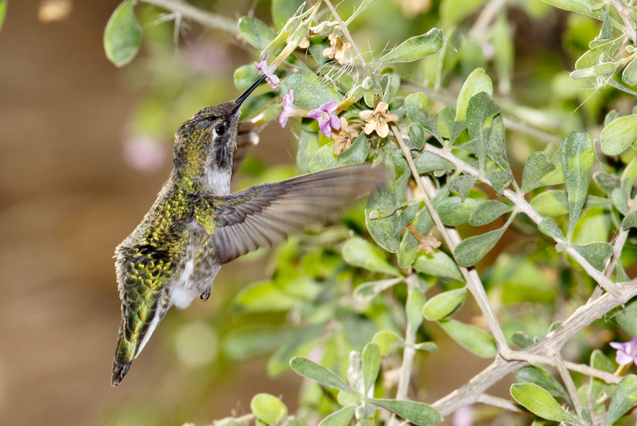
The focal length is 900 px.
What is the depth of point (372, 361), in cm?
21.3
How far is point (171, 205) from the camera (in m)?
0.252
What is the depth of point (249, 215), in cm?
23.4
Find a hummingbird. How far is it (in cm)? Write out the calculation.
Position in the image: (213, 223)
Edges: (111, 378), (370, 166)
Span in pixels = sqrt((370 - 111)^2 + (378 - 166)^2) = 335 px
Actual span ≈ 9.1 cm
Depth = focal length * actual span / span in pixels = 900 * 9.1 / 335 = 24.4 cm
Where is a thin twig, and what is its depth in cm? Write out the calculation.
Position in the image: (452, 244)
Edges: (391, 125), (507, 349)
Span in pixels = sqrt((507 - 391)^2 + (349 - 125)^2) = 252 px
Actual span ≈ 5.9 cm
Depth = focal length * actual span / span in pixels = 900 * 5.9 / 252 = 21.1 cm
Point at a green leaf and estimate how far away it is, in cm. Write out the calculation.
Position in the image: (576, 173)
Edges: (569, 238), (579, 133)
Span in pixels = sqrt((579 - 569)^2 + (238 - 133)^2) = 105 px
Actual span ≈ 2.4 cm
Depth = focal length * actual span / span in pixels = 900 * 2.4 / 105 = 20.6 cm
